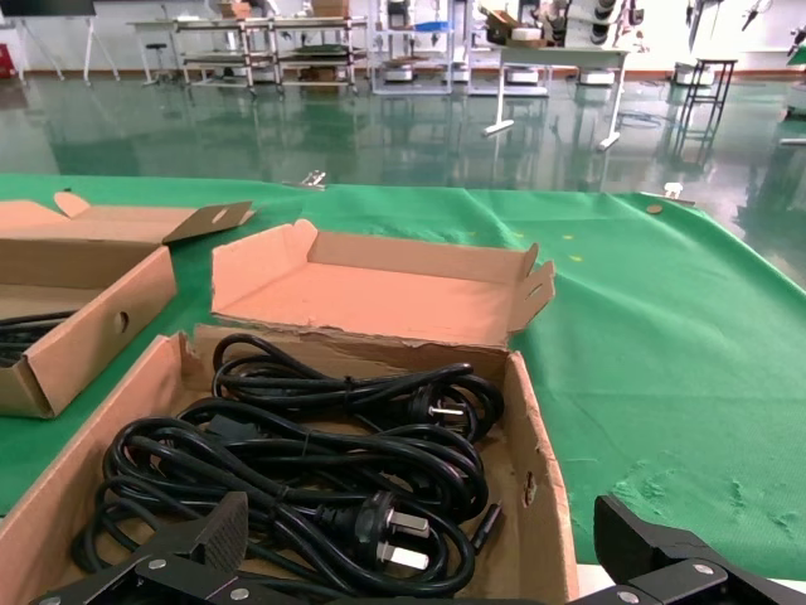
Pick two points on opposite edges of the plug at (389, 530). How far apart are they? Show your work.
Physical size ~ 5.3 cm
Opposite edges: (323, 527), (429, 532)
Size in pixels = sqrt((429 - 323)**2 + (532 - 527)**2) = 106 px
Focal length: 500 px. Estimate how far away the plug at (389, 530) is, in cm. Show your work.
Distance from the camera = focal length * physical size / size in pixels = 500 * 5.3 / 106 = 25.0 cm
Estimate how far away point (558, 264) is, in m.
0.528
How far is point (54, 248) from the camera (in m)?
0.474
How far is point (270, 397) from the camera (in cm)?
31.9
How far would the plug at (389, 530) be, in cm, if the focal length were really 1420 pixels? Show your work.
Distance from the camera = focal length * physical size / size in pixels = 1420 * 5.3 / 106 = 71.0 cm
